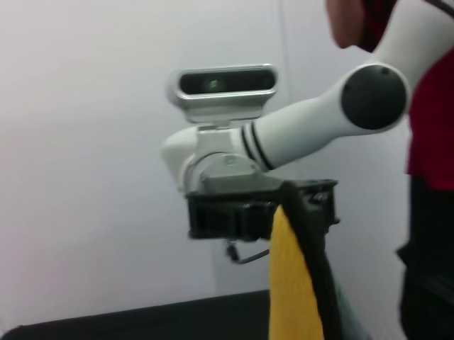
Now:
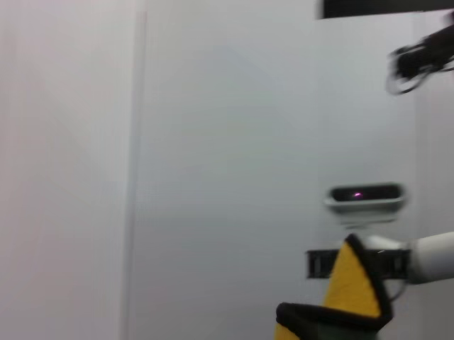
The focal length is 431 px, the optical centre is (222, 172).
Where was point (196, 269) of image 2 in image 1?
[49, 187]
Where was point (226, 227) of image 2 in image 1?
[79, 134]
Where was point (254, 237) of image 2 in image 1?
[114, 142]
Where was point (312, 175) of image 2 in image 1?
[172, 62]
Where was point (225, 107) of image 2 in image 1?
out of view
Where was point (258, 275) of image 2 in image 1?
[125, 183]
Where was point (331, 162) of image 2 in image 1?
[192, 45]
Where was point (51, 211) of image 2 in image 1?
out of view
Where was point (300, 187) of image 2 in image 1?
[160, 77]
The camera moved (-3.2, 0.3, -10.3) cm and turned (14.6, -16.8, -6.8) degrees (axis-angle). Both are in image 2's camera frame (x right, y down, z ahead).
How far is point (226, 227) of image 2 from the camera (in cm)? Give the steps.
In image 1: (79, 134)
Lens distortion: small
Without the rotation = (79, 134) rotated by (-14.6, 16.8, 6.8) degrees = (209, 236)
Disparity in x = 209 - 226 = -17 px
Pixels from centre = 209 - 222 = -13 px
Depth = (focal length * move right - pixels from centre * move ahead) / disparity = (431 * (-3.2) - (-13) * (-10.3)) / (-17) = (-1379.2 - 133.9) / (-17) = -1513.1 / (-17) = 89.0 cm
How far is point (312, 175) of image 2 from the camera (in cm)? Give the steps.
In image 1: (172, 62)
Lens distortion: small
Without the rotation = (172, 62) rotated by (-14.6, 16.8, 6.8) degrees = (306, 176)
Disparity in x = 306 - 312 = -6 px, too small to triangulate
Depth by eye: about 90.1 cm
